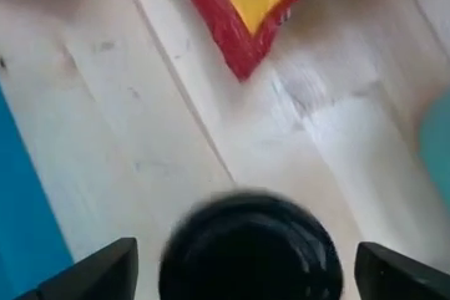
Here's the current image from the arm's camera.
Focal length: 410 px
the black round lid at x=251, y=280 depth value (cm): 9.6
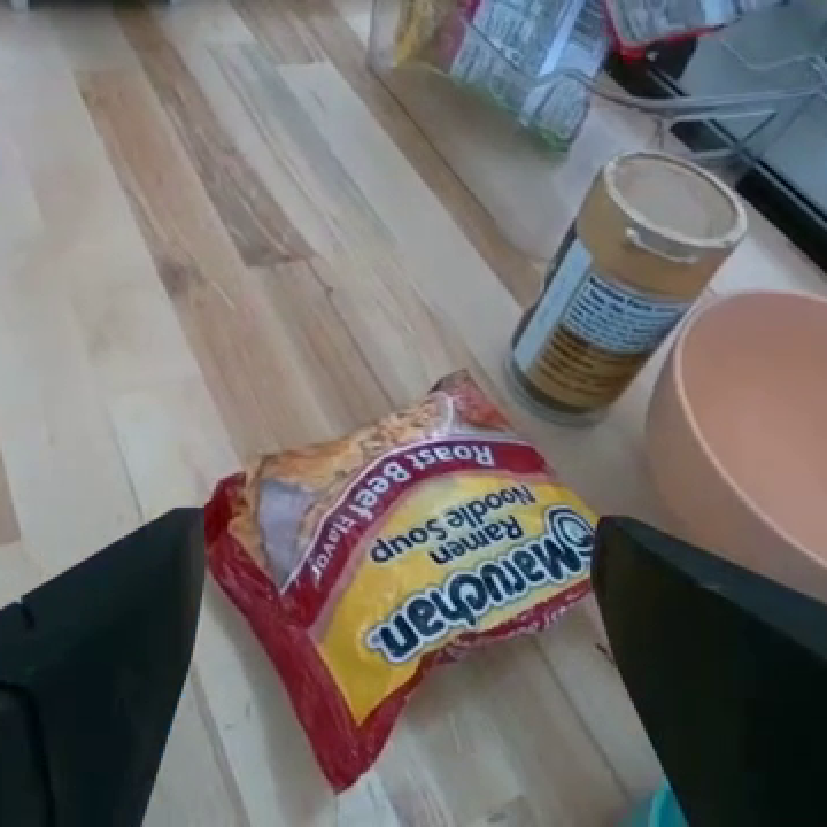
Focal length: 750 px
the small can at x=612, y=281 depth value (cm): 28.6
